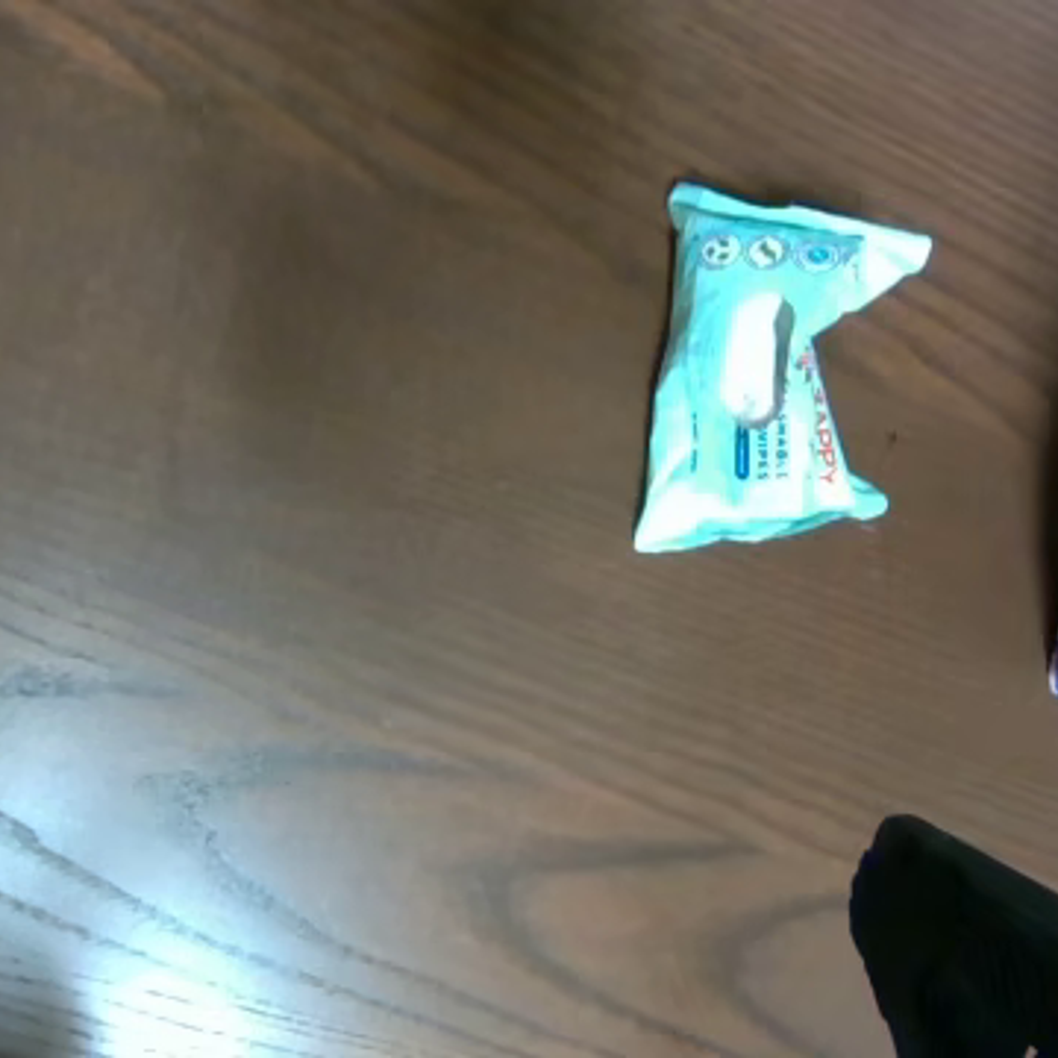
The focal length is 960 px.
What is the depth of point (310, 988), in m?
0.33
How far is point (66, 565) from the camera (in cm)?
30.9
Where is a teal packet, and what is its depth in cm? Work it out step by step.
Pixel: (786, 265)
Edge pixels: (767, 537), (802, 207)
Apparent span = √((802 − 767)² + (537 − 207)²) = 332 px
True span ≈ 12.0 cm
Distance = focal length × true span ÷ apparent span = 960 × 12.0 ÷ 332 = 34.7 cm
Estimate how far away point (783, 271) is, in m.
0.34
